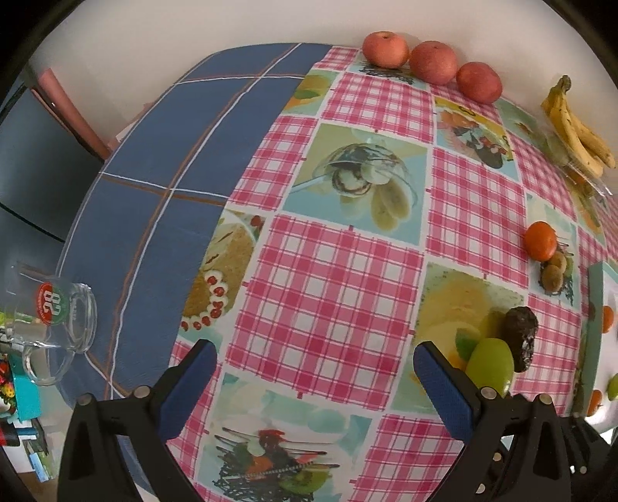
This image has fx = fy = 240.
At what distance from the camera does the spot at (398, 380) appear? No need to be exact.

147 mm.

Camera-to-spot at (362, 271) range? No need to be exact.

170 mm.

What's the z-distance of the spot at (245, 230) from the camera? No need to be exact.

185 mm.

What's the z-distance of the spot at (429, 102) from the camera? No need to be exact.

215 mm.

